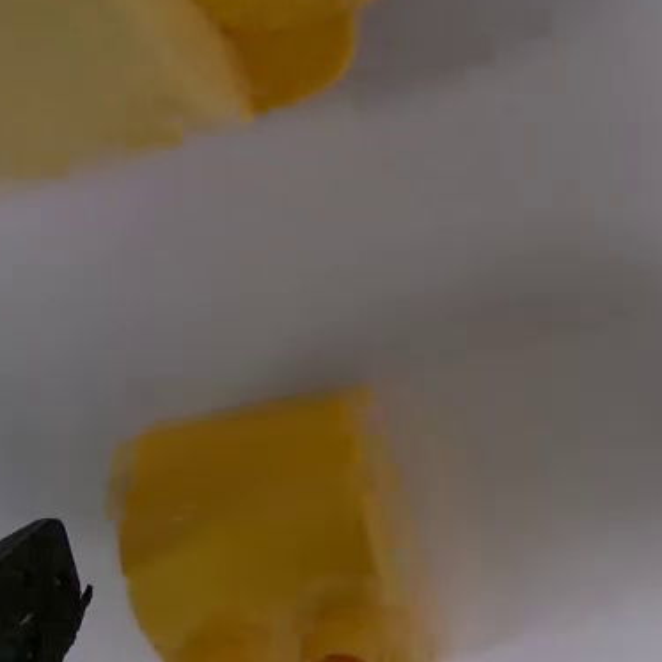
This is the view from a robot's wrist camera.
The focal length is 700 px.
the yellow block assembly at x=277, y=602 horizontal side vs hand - left
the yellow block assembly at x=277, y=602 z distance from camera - 3.2 in
